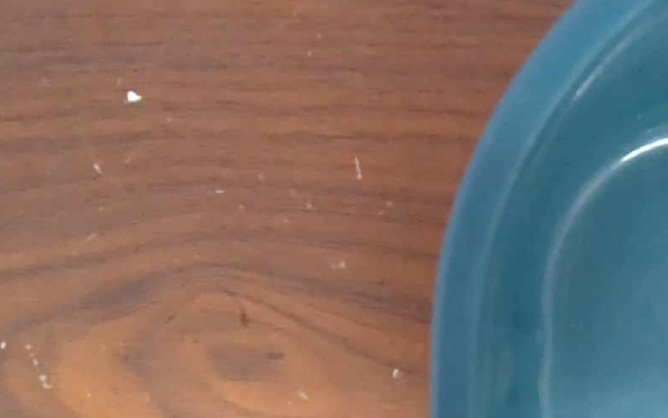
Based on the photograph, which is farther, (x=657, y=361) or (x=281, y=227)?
(x=281, y=227)

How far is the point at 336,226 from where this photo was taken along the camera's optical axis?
139 mm

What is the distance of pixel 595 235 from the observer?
0.12 meters

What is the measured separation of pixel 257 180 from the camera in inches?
5.73

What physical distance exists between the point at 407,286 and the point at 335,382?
0.095ft

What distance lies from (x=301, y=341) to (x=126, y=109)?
0.218ft

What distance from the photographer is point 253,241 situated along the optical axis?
14.6 centimetres

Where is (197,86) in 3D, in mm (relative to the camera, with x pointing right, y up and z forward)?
(-30, 25, 150)

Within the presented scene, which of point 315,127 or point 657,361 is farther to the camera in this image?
point 315,127

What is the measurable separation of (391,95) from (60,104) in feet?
0.27

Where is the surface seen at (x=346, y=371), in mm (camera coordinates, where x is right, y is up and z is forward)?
(3, -38, 138)

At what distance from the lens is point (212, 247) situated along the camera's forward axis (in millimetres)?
149

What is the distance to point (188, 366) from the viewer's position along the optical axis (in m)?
0.15

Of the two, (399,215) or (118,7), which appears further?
(118,7)

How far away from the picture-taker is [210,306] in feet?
0.49

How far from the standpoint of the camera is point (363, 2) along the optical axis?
139 mm

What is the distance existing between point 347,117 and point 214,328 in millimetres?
59

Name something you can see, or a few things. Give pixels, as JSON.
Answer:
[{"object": "box", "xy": [481, 320]}]
